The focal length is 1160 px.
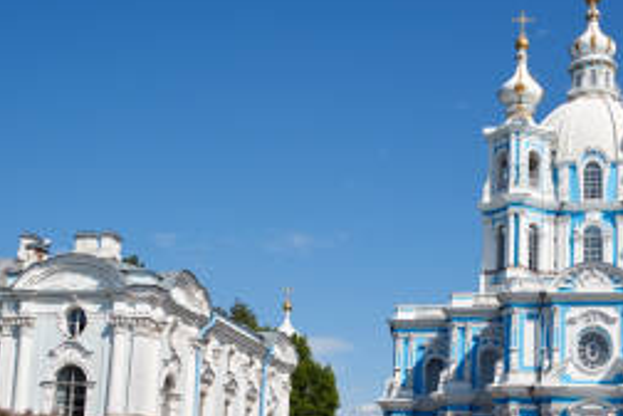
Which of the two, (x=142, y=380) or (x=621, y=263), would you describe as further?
(x=621, y=263)

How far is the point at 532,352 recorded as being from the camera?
62650 mm

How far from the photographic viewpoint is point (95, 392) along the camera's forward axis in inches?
1598

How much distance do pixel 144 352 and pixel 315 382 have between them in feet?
113

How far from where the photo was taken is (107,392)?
40.1 meters

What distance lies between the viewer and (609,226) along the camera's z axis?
7175cm

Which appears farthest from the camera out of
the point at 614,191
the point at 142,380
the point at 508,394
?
the point at 614,191

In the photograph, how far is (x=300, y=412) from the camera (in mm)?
71876

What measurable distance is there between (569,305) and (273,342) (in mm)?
17564

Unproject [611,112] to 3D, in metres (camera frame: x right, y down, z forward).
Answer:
(19.85, -6.30, 75.24)

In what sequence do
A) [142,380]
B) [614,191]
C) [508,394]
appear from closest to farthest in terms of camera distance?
[142,380] → [508,394] → [614,191]

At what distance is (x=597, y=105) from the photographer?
248 feet

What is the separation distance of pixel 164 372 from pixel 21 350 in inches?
199

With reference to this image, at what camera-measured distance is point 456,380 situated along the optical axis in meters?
68.8

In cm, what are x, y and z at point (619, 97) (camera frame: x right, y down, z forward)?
(2095, -750, 7749)

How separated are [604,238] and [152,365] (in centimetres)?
3956

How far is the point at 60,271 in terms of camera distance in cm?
4188

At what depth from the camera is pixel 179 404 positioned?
42923mm

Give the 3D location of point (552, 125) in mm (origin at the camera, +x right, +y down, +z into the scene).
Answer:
(15965, -5488, 75705)

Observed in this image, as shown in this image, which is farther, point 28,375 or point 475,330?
point 475,330

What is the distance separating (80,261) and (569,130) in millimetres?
42180

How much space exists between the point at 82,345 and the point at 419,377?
119ft
